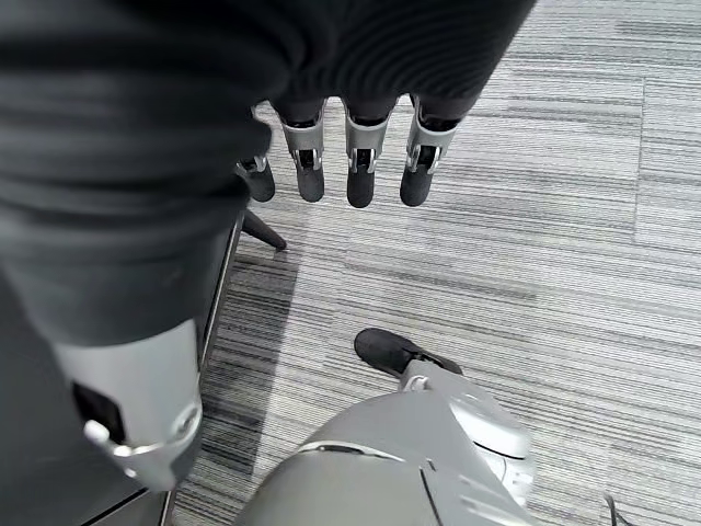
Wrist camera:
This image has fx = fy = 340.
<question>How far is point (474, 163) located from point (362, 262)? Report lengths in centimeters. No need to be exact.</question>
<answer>The Euclidean distance from point (474, 163) to point (362, 262) measures 26 centimeters.</answer>
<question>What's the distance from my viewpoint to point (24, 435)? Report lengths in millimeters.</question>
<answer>Looking through the camera, point (24, 435) is about 230 millimeters away.</answer>
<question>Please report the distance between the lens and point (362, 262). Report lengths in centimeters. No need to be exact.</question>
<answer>Relative to the camera, point (362, 262) sits at a depth of 61 centimeters.</answer>
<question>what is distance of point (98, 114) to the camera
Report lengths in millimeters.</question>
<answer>Seen from the camera, point (98, 114) lies at a depth of 44 millimeters.</answer>
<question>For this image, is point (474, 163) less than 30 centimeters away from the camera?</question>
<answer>nope</answer>
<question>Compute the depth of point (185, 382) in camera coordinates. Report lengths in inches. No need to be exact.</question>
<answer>From the viewpoint of this photo, point (185, 382) is 3 inches away.</answer>
